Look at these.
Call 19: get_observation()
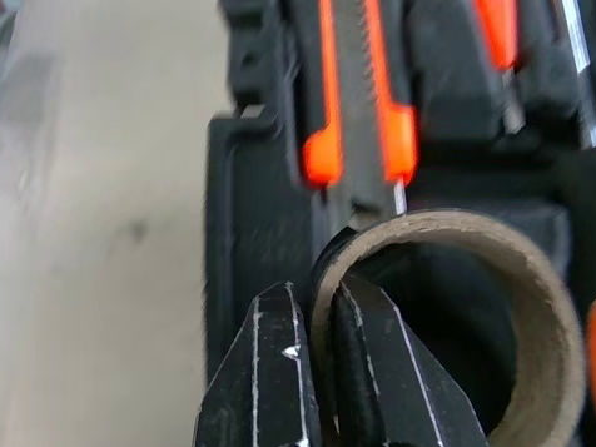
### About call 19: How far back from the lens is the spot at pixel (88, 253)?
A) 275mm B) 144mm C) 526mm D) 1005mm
B) 144mm

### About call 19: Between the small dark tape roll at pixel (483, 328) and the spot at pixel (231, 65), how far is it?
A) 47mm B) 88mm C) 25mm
B) 88mm

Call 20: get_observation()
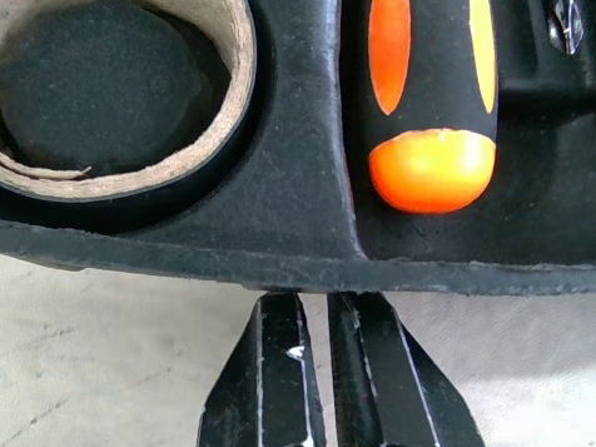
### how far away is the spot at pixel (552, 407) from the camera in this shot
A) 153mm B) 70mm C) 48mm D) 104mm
D) 104mm

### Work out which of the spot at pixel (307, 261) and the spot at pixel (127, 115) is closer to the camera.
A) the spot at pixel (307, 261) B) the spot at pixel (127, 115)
A) the spot at pixel (307, 261)

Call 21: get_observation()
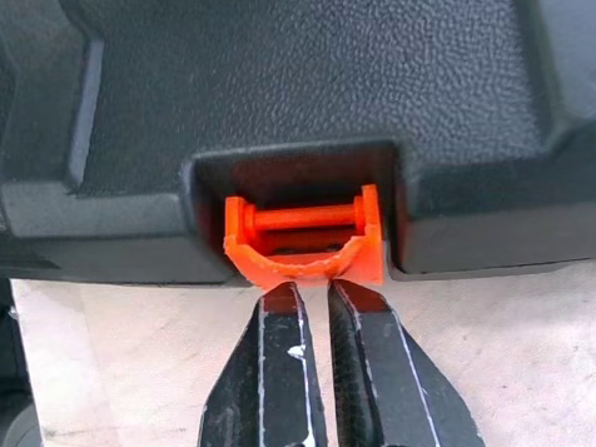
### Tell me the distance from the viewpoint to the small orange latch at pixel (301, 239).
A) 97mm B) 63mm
A) 97mm

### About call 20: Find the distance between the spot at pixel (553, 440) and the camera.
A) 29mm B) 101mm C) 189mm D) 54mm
B) 101mm

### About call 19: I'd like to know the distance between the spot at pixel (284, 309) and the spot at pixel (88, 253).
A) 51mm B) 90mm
B) 90mm

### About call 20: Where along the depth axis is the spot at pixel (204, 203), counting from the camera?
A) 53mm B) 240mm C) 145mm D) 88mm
D) 88mm

